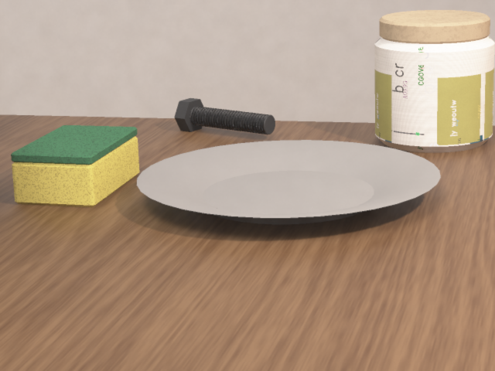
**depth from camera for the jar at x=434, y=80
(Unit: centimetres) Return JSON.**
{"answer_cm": 87}

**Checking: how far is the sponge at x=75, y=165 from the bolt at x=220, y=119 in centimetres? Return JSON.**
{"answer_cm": 21}

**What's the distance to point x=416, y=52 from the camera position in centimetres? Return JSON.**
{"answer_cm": 87}

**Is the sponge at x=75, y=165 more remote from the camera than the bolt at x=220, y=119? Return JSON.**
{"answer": false}

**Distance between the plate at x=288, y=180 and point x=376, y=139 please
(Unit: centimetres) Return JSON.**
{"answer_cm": 15}

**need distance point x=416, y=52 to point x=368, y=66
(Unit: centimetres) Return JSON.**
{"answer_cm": 269}

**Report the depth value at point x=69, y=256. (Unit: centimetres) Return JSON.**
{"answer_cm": 68}

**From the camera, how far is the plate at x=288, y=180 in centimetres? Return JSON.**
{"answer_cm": 81}

